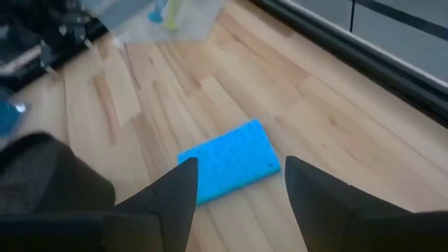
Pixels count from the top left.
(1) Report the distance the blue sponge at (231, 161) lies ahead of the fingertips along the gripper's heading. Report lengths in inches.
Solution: 4.6
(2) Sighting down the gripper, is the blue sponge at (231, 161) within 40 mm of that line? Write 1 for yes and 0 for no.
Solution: 0
